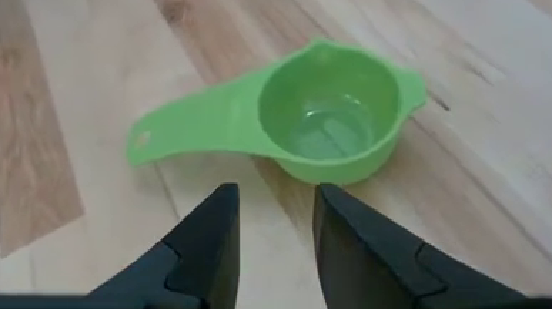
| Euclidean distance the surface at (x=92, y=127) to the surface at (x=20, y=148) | 1.8 inches |
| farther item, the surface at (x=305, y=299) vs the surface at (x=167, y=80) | the surface at (x=167, y=80) |
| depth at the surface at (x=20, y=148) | 10.2 inches |
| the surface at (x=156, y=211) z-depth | 8.8 inches |
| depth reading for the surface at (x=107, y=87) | 10.9 inches |
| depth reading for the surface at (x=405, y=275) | 2.6 inches |
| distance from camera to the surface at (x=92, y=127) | 10.2 inches |
